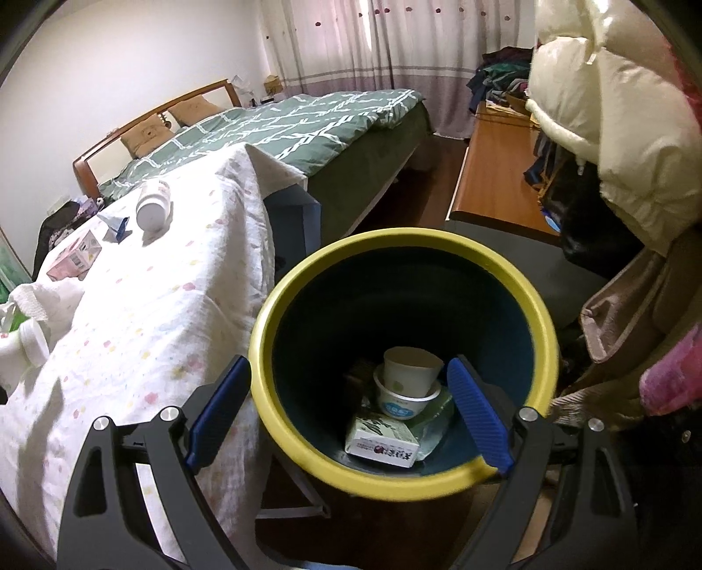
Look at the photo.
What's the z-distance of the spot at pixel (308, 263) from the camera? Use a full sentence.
The range from the camera to the spot at pixel (308, 263) is 24.2 centimetres.
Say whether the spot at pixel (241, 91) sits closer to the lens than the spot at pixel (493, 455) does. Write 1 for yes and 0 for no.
0
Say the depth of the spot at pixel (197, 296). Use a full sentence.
The spot at pixel (197, 296) is at a depth of 17.1 centimetres.
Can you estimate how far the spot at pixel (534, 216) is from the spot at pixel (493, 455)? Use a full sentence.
The distance from the spot at pixel (493, 455) to the spot at pixel (534, 216) is 54.1 centimetres.
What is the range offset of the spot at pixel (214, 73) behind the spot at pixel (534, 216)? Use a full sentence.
Taking the spot at pixel (534, 216) as the reference, the spot at pixel (214, 73) is farther away by 153.9 centimetres.
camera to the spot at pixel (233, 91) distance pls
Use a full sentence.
From where the picture was taken, the spot at pixel (233, 91) is about 224.4 centimetres away.
